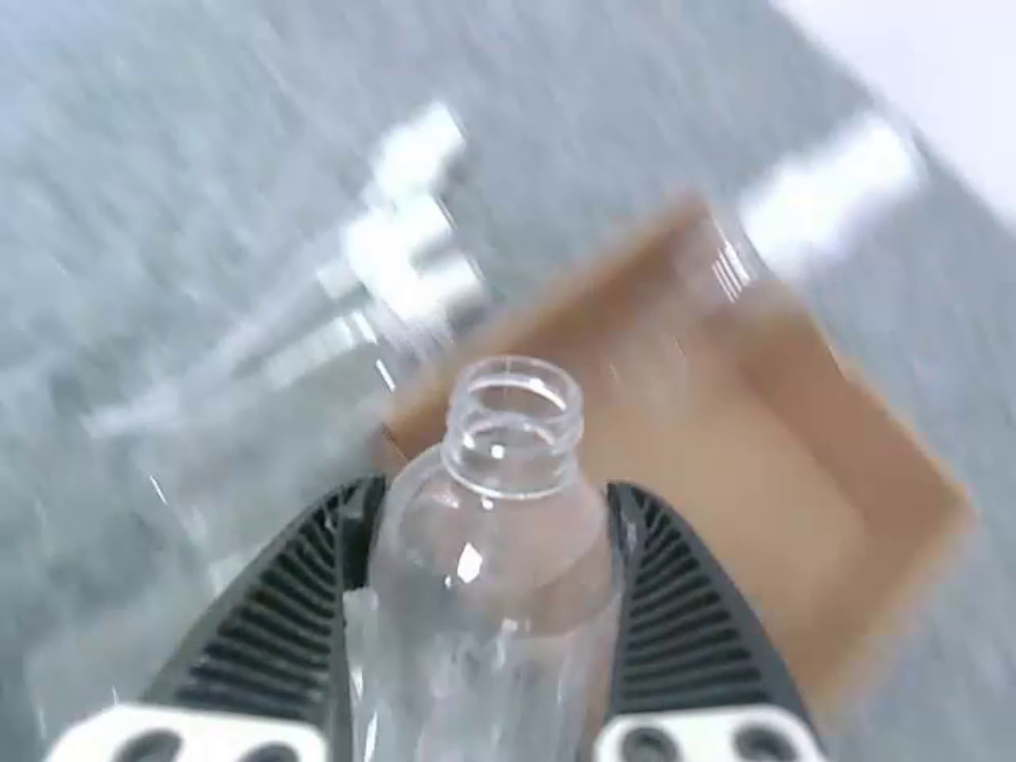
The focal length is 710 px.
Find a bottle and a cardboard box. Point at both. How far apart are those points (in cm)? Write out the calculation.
Bottle: pixel (496, 572), depth ≈ 11.3 cm
Cardboard box: pixel (813, 496), depth ≈ 31.9 cm
Offset across the image ≈ 13.5 cm
Depth offset = 31.9 − 11.3 = 20.6 cm
Distance = √(offset across the image² + depth offset²) = √(13.5² + 20.6²) = 24.6 cm
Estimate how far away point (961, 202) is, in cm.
42.7
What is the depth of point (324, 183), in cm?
31.6
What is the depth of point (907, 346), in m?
0.372
